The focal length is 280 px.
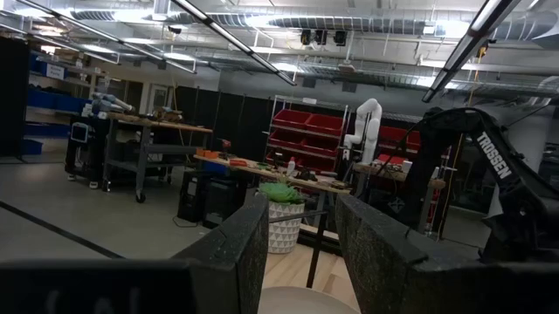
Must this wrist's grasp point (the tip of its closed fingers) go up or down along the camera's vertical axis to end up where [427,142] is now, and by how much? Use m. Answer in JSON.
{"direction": "up", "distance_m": 0.057}

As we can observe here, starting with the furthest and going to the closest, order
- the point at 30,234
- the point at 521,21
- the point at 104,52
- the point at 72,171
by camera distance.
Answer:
the point at 104,52, the point at 72,171, the point at 521,21, the point at 30,234

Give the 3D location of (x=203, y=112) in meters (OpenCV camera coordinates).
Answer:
(-1.224, -0.743, 4.463)

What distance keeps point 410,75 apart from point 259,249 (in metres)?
4.752

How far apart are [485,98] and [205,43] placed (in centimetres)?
439.6

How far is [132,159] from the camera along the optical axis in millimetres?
3638

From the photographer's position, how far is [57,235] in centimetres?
220.2

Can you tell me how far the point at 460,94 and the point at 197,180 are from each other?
412.2 cm

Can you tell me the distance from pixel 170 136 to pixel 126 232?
1.699m

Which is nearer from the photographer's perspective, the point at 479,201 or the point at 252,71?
the point at 479,201

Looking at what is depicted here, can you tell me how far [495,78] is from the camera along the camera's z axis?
3.845 meters

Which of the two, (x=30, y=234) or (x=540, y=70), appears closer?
(x=30, y=234)

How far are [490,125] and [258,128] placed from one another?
384.4 cm

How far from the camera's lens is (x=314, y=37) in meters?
4.002

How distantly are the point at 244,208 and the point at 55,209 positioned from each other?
3351mm

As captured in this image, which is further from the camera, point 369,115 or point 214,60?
point 214,60

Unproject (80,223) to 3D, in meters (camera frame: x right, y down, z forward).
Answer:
(-1.769, 0.571, 2.467)

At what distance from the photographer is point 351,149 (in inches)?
100.96

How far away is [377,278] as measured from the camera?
72 millimetres

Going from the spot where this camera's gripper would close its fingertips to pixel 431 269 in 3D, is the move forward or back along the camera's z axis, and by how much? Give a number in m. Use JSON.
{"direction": "back", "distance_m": 0.056}

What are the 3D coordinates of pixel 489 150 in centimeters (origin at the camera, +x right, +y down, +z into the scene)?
(38.2, -1.6, 51.4)

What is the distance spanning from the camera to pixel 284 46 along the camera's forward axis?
14.070 ft

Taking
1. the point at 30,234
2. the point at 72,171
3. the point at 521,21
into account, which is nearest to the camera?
the point at 30,234

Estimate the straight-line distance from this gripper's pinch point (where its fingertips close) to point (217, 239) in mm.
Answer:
48

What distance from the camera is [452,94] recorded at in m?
4.413

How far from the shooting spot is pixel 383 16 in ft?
9.729

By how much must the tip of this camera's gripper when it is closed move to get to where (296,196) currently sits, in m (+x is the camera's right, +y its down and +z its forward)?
(0.027, 0.073, 0.580)
